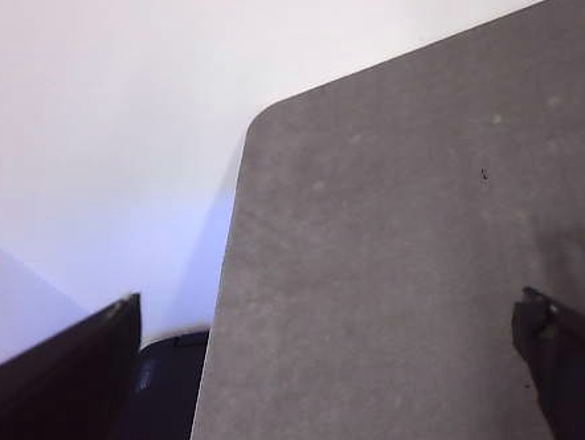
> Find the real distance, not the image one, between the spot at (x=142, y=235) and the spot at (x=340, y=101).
That's roughly 0.515 m.
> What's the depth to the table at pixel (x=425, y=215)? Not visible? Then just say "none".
Roughly 0.667 m from the viewpoint.
